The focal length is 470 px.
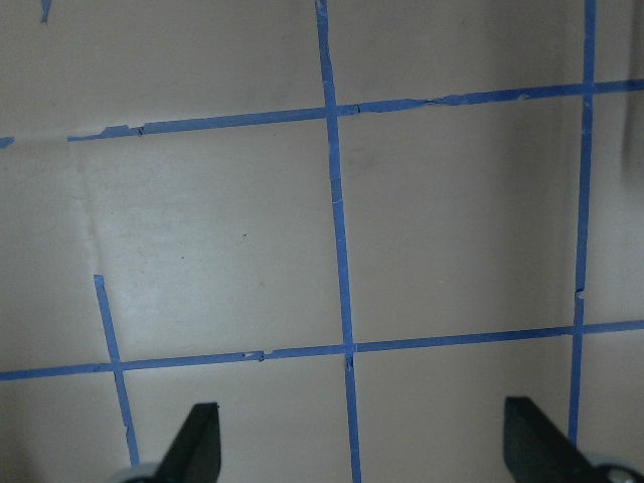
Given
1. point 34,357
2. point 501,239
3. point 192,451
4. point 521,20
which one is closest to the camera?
point 192,451

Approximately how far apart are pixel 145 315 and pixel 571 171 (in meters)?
0.445

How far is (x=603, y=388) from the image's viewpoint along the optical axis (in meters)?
0.502

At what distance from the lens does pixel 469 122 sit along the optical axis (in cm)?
43.7

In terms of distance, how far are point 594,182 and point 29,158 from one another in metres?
0.541

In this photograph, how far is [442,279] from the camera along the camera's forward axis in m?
0.473

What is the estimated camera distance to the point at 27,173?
448 millimetres

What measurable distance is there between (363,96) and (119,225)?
0.877 feet

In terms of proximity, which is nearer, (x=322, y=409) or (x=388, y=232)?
(x=388, y=232)

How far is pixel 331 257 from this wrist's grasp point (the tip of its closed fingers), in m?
0.310

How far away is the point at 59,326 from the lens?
485 mm

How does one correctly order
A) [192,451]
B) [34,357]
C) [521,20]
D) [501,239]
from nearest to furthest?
[192,451] → [521,20] → [501,239] → [34,357]

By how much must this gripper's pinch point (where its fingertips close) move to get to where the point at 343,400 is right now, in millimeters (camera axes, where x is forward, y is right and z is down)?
(345, 9, 115)

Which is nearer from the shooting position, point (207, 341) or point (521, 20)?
point (521, 20)

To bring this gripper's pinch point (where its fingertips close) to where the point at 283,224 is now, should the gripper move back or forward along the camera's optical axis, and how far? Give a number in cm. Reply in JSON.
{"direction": "forward", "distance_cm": 30.0}

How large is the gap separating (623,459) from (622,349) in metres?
0.138

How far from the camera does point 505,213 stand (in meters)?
0.457

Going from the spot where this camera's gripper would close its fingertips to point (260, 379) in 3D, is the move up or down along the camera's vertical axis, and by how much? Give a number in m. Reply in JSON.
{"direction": "down", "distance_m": 0.090}

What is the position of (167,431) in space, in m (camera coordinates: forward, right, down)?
(0.514, -0.172, 0.209)

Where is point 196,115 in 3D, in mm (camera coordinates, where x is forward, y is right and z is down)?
(435, -118, -118)

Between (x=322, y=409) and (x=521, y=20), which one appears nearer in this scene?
(x=521, y=20)

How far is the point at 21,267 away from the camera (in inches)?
18.48

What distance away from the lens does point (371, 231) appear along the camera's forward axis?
46.1cm

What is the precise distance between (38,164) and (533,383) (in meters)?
0.548

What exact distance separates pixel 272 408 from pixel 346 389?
8.3 cm

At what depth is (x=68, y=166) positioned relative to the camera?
0.446 m

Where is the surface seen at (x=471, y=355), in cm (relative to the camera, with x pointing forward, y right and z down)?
(49.3, 15.5, 12.0)
